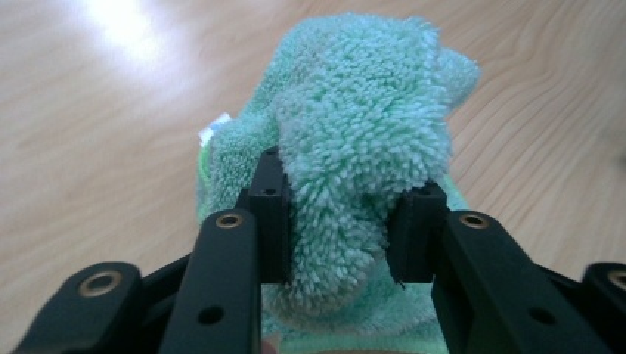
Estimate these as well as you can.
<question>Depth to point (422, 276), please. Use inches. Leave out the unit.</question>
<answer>3.2</answer>
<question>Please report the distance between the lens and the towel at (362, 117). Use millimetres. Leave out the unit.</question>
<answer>86</answer>
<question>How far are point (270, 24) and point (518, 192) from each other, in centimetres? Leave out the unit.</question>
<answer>21.3</answer>
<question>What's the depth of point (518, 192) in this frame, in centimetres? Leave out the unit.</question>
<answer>17.5</answer>
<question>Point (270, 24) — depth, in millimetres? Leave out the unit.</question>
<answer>257</answer>
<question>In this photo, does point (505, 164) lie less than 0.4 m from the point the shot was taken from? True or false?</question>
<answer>true</answer>
